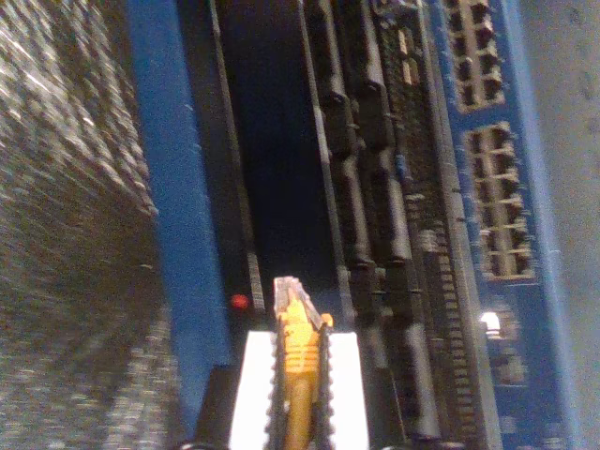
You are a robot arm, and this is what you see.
Q1. From the camera's point of view, which is nearer: the point at (136, 82) or the blue switch at (543, 282)?
A1. the blue switch at (543, 282)

Q2. camera to the point at (81, 370) distance pls
A2. around 34.6 centimetres

Q3. what is distance of the point at (65, 153) to the camera
A3. around 35.3 centimetres

Q4. Camera-to-point at (221, 109) range?
A4. around 46.6 centimetres

Q5. For this image, determine the depth of the point at (182, 162).
A5. around 46.7 centimetres

